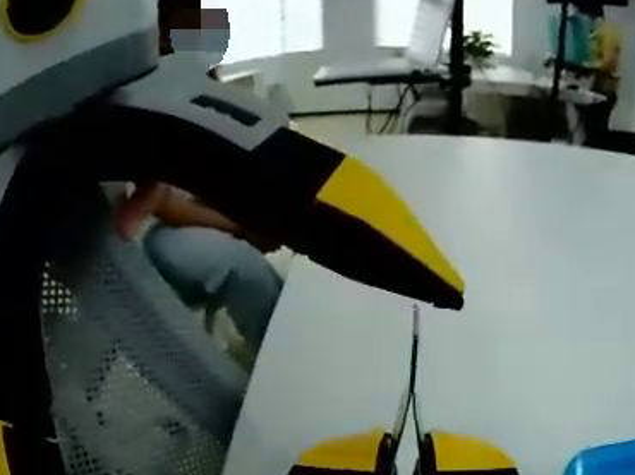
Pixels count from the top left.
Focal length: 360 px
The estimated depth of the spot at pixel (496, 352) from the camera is 19cm.
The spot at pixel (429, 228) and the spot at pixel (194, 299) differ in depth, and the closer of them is the spot at pixel (429, 228).
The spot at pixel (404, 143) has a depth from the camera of 59cm.
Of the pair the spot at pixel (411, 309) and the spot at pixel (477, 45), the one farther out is the spot at pixel (477, 45).
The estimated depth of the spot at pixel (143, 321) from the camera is 17cm.
